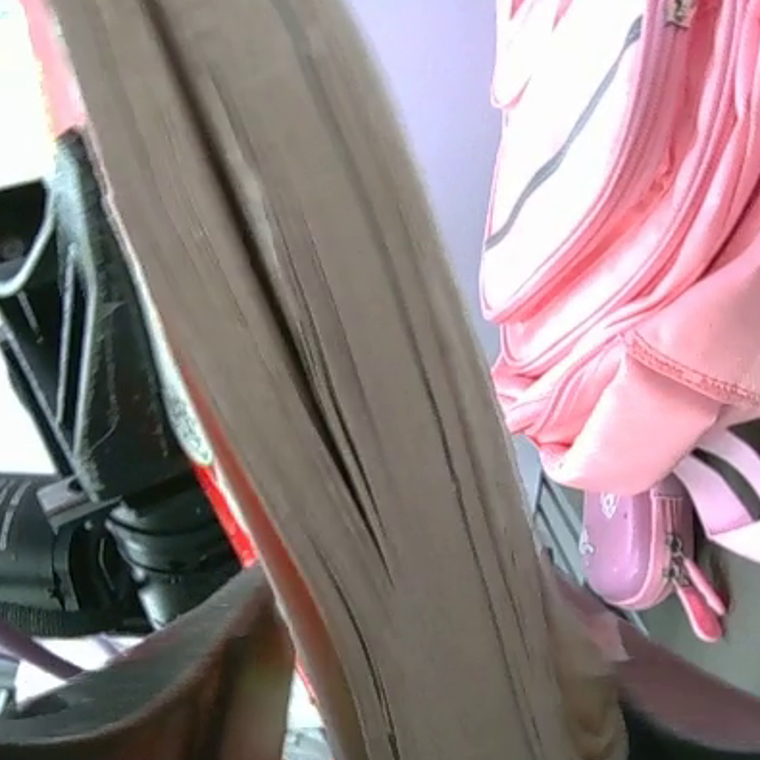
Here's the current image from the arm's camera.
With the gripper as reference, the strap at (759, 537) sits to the right.
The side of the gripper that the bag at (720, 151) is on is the right.
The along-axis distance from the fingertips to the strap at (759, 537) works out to 9.7 cm.
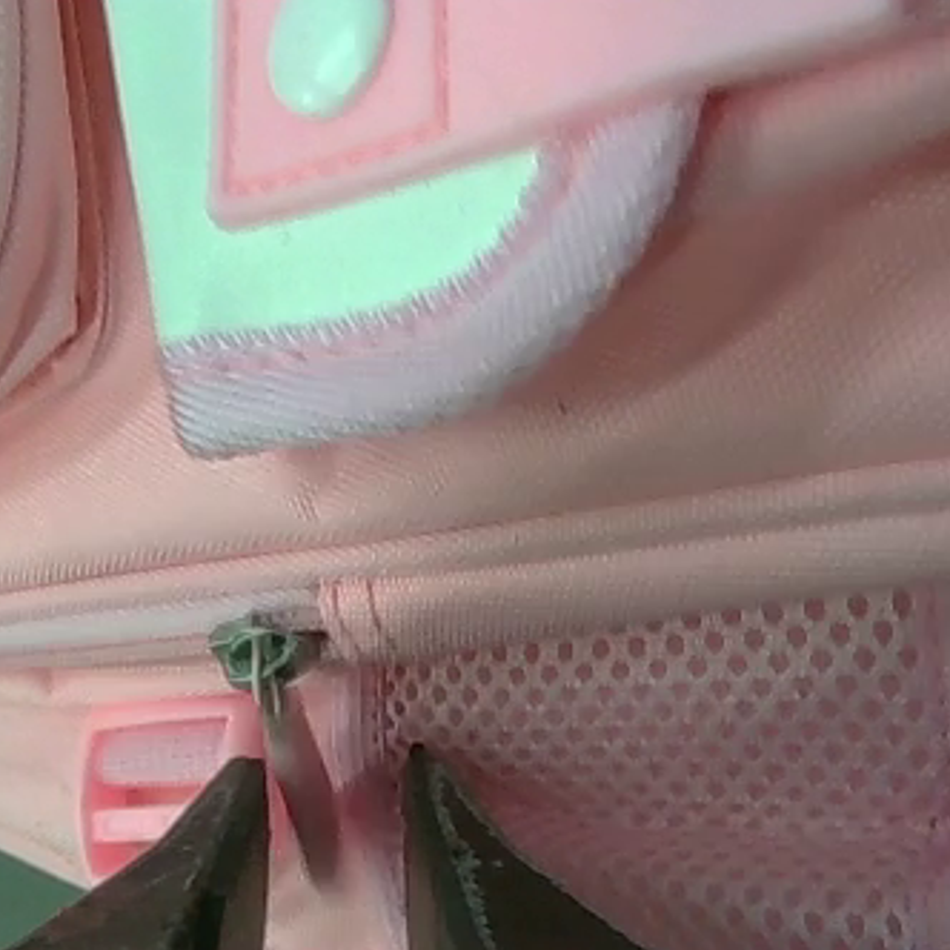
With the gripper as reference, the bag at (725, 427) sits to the right.
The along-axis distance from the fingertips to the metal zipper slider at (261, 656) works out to 0.6 cm.
